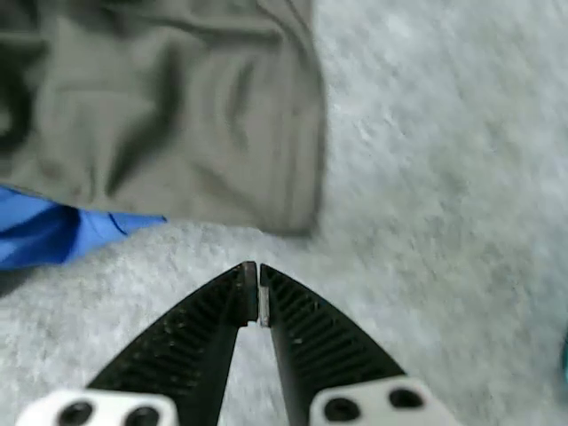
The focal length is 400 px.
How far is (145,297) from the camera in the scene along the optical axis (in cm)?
16.6

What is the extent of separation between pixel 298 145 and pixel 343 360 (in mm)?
94

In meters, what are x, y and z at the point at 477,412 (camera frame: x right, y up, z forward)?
(0.089, -0.090, 0.177)

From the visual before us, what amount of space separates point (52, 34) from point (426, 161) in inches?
5.91

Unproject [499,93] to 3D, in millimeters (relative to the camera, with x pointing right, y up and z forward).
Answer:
(94, 48, 170)

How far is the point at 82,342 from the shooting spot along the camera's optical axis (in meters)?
0.166

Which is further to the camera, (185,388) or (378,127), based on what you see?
(378,127)

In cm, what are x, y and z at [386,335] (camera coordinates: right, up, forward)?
(4.8, -5.5, 17.3)

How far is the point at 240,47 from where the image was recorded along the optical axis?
155mm

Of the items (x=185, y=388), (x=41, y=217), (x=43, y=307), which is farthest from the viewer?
(x=43, y=307)

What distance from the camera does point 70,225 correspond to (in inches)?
5.73

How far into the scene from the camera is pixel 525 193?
17.3cm

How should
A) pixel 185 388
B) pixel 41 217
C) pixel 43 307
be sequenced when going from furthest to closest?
pixel 43 307 → pixel 41 217 → pixel 185 388

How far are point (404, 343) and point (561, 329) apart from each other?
7.1 centimetres

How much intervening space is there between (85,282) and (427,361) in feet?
0.483

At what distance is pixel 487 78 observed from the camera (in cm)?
16.9

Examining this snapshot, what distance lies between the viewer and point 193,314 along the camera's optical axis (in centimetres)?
10.3

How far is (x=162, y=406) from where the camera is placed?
0.237 ft

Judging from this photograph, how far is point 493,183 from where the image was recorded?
0.172m

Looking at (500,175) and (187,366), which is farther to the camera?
(500,175)

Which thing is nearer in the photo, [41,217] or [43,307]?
[41,217]

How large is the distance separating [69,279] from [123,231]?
0.038m
